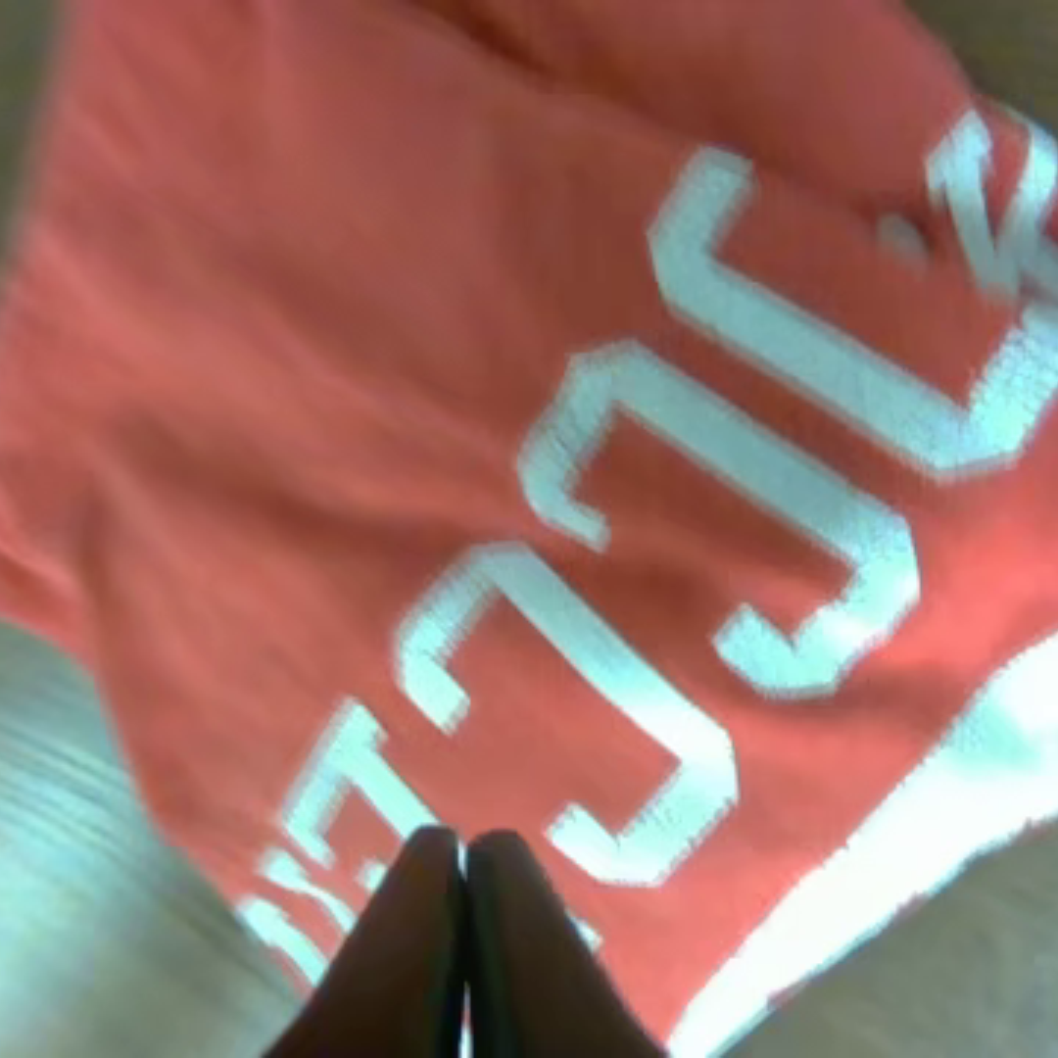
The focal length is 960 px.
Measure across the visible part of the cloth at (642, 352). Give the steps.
True span ≈ 18.3 cm
Opposite edges: (150, 805), (953, 68)
Span in the image = √((953 - 150)² + (805 - 68)²) = 1090 px
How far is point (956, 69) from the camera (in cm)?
13.7
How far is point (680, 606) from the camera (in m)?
0.12
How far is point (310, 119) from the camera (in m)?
0.15
